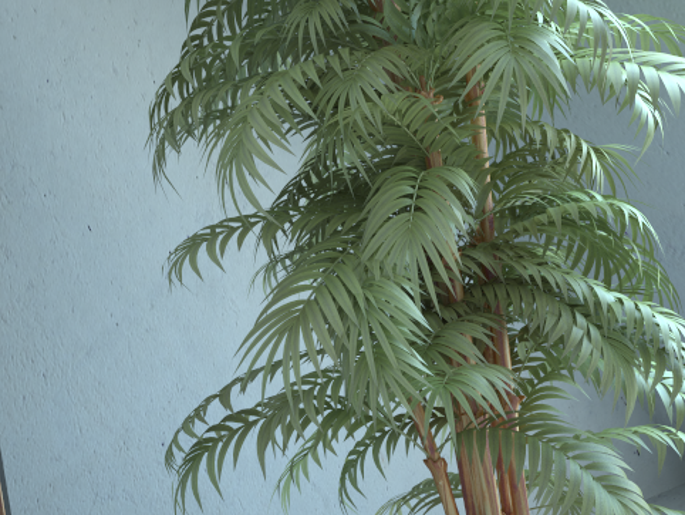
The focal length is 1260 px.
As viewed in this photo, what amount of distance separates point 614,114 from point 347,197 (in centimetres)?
110

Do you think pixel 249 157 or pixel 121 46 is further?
pixel 121 46

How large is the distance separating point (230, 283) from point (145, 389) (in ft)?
1.10

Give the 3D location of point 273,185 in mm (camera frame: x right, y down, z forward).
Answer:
(-172, -179, 3121)

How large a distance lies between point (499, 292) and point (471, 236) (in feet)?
0.63

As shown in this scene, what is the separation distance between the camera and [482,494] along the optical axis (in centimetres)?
201

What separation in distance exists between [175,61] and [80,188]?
15.9 inches

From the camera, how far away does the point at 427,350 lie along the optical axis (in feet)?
5.95

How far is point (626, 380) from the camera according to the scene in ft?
5.96

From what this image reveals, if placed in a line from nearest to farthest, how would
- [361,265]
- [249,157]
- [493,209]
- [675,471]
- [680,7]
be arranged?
[249,157], [361,265], [493,209], [680,7], [675,471]

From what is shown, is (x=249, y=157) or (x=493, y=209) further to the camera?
(x=493, y=209)

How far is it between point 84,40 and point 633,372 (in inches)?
61.0

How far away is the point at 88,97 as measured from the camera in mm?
2819

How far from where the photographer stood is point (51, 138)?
2758 mm

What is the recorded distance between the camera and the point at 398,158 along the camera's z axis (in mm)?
1937

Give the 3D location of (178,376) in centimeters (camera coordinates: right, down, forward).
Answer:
(-38, 27, 292)

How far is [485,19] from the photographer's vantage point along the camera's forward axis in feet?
5.67

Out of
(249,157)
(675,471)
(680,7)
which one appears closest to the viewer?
(249,157)

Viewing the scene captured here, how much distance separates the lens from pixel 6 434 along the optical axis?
265cm

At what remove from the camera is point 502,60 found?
63.6 inches

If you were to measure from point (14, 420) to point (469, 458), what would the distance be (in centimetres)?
119

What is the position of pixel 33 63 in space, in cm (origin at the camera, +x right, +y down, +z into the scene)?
(-68, -43, 274)

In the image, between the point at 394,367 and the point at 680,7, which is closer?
the point at 394,367
